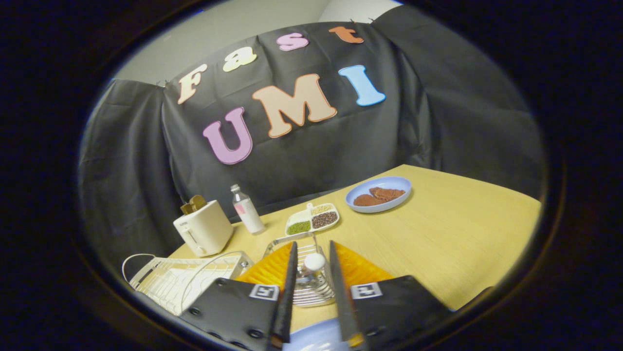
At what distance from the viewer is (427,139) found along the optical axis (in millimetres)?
699

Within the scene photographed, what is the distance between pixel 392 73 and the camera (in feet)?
1.985

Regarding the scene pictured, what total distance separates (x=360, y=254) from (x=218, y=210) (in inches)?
20.76

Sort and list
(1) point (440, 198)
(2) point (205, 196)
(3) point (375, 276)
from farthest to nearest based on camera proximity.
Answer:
(2) point (205, 196)
(1) point (440, 198)
(3) point (375, 276)

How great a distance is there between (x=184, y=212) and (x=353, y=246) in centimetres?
55.9

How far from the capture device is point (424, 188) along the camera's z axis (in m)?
0.435

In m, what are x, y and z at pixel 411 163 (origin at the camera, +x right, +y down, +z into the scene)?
(0.523, -0.118, 0.756)

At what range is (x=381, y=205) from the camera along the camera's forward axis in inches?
14.82

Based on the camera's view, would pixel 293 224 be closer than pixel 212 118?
Yes

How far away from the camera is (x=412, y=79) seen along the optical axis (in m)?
0.613

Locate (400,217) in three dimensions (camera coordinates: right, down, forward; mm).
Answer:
(208, 99, 343)

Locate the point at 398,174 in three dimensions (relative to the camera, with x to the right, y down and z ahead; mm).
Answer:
(385, -38, 669)

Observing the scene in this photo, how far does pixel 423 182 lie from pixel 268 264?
58.0cm

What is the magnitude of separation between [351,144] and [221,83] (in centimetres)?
89.7

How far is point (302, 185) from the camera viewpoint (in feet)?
2.729

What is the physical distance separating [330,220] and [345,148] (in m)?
0.488

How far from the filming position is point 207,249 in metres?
0.362

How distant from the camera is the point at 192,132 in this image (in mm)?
718

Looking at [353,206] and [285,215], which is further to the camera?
[285,215]

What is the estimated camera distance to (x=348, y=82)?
679mm

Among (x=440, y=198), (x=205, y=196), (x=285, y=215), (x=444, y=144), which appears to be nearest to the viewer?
(x=440, y=198)

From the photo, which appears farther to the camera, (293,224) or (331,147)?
(331,147)

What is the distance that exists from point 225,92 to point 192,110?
271 mm
